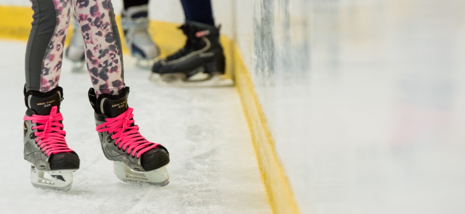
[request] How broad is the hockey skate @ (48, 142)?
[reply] approximately 0.1 m
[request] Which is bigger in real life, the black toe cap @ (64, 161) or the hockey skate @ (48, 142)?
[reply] the hockey skate
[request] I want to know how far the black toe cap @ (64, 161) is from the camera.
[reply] approximately 2.0 m
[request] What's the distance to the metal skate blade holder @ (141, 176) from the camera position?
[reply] approximately 2.1 m
